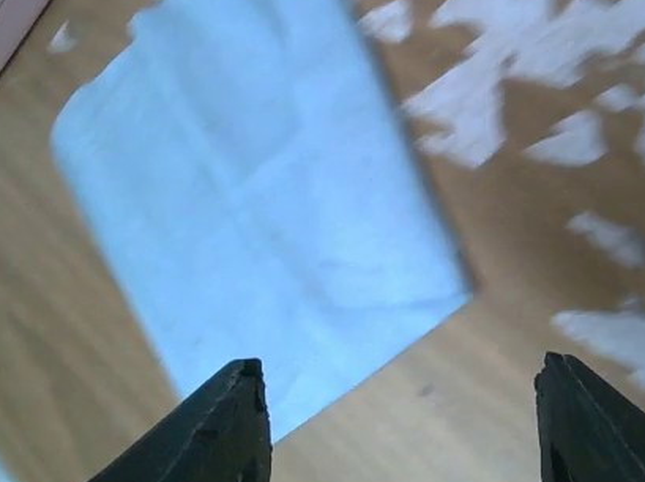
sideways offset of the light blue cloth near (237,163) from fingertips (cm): 5.1 left
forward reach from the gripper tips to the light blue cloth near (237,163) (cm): 10.2
